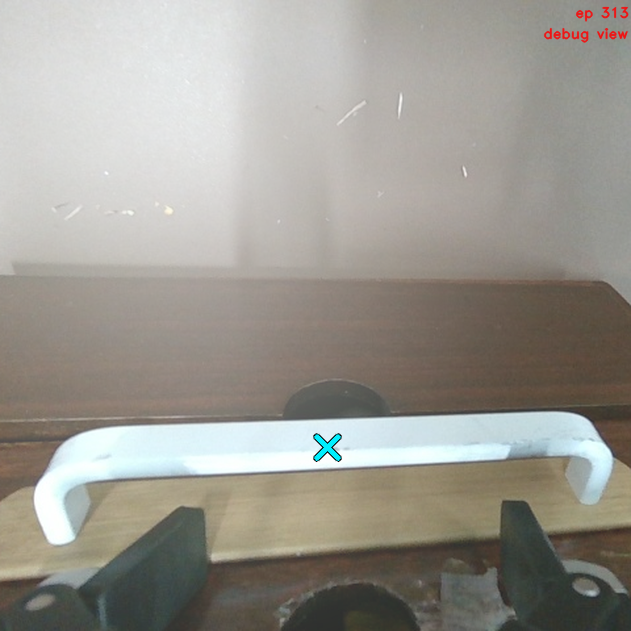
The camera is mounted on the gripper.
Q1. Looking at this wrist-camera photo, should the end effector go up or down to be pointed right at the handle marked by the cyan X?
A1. Up

